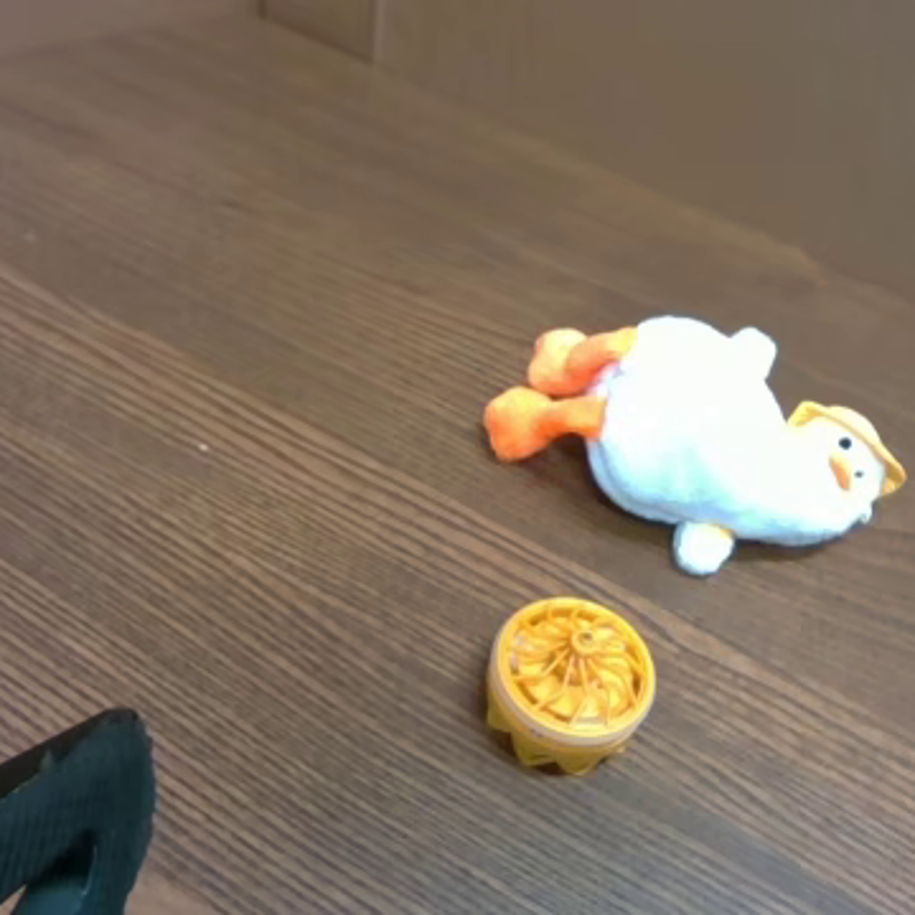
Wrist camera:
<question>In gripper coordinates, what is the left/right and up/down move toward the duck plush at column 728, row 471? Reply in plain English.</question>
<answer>Go 2.5in right and 2.7in down.</answer>
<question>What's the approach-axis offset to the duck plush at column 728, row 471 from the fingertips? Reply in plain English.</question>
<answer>Approximately 8.1in.</answer>
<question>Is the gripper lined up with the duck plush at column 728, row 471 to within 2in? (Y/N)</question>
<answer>N</answer>
